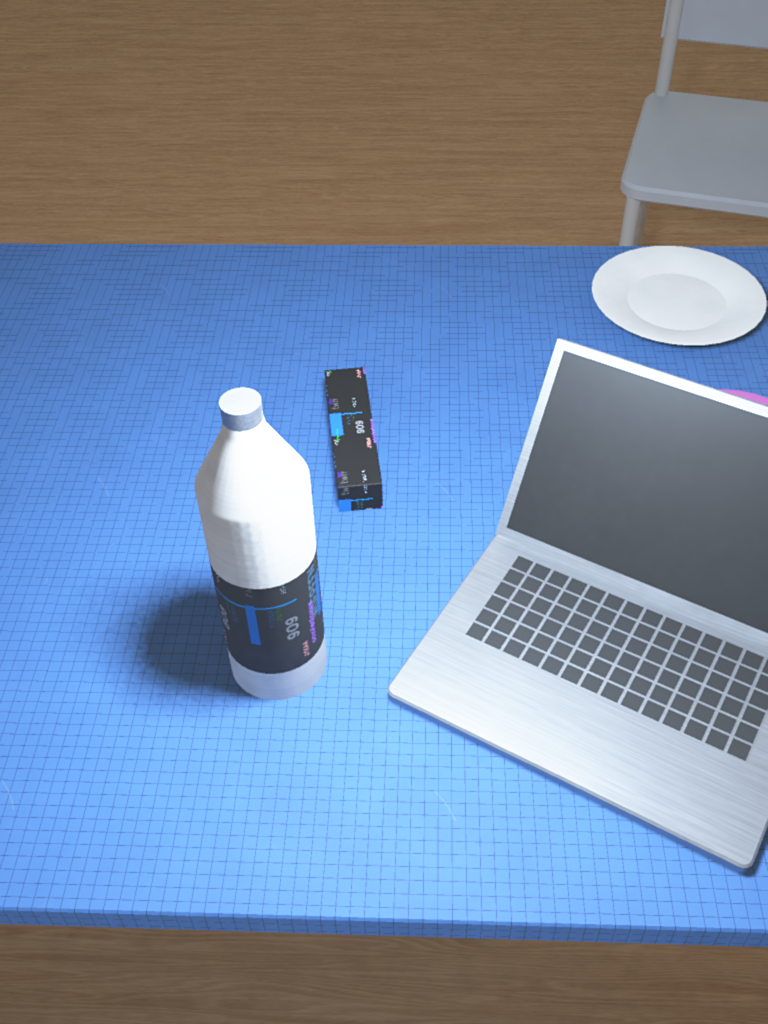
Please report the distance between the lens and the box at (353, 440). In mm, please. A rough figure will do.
It's roughly 1141 millimetres from the lens.
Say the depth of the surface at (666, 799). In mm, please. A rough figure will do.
The surface at (666, 799) sits about 873 millimetres away.
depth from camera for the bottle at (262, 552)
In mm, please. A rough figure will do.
Its depth is about 819 millimetres.
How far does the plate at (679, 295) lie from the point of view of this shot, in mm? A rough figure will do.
I'd estimate 1368 millimetres.
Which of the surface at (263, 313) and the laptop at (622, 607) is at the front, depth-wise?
The laptop at (622, 607), it seems.
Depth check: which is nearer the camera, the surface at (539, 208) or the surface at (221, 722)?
The surface at (221, 722) is closer.
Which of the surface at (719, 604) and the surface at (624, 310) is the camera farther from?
The surface at (624, 310) is the farther one.
